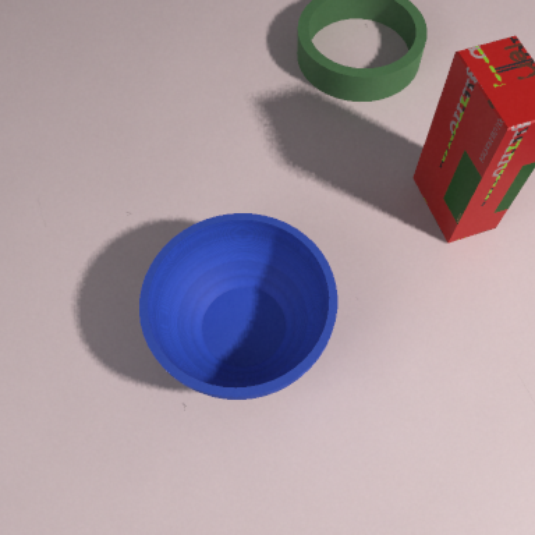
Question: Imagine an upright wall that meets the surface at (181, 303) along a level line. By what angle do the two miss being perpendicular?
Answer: 50 degrees

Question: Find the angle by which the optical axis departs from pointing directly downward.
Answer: 26 degrees

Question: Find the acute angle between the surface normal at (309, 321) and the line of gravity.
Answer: 54 degrees

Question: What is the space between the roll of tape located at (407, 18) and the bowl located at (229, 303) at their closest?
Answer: 13.5 cm

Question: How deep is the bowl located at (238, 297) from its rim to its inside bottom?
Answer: 4.1 cm

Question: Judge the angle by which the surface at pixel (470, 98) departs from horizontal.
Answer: 90 degrees

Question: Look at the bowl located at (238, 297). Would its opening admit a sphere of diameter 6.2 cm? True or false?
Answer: True

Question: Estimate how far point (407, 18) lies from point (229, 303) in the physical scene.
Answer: 25.1 cm

